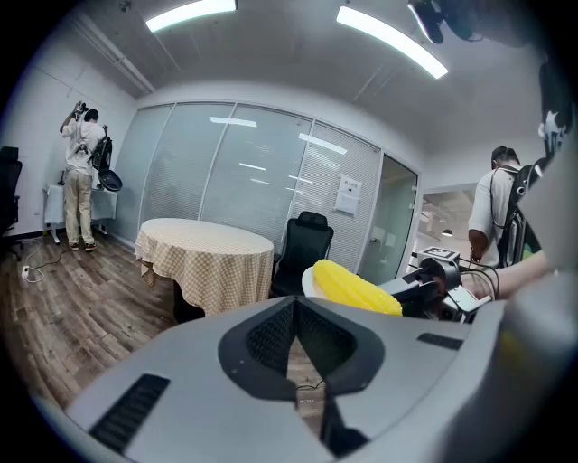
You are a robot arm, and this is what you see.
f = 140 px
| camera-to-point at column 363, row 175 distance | 1.70 m |
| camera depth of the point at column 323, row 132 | 1.58 m |
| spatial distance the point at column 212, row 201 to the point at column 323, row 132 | 1.71 m |
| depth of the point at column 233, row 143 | 1.47 m |
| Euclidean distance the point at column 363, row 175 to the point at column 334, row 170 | 0.45 m |
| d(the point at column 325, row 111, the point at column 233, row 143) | 1.36 m |
